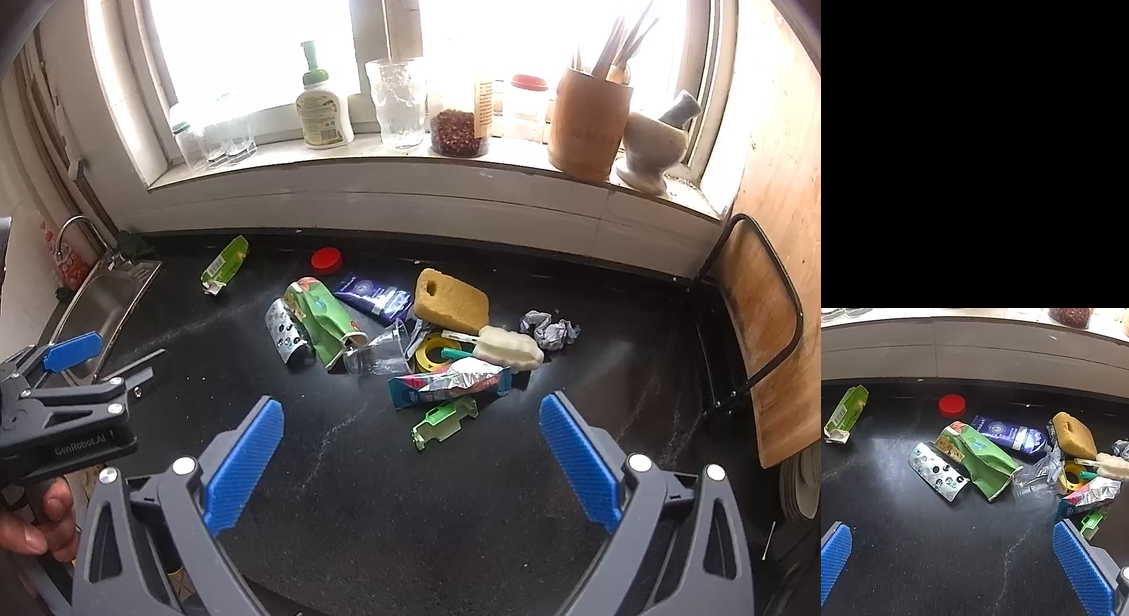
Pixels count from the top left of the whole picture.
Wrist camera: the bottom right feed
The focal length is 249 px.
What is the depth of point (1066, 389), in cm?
43.3
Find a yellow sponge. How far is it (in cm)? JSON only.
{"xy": [1073, 433], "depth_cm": 34.2}
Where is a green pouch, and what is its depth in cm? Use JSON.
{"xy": [982, 460], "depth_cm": 34.8}
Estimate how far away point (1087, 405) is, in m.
0.442
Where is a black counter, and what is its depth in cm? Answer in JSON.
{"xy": [908, 575], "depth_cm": 30.1}
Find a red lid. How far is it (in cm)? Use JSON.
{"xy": [952, 404], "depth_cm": 44.7}
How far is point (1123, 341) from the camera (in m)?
0.324
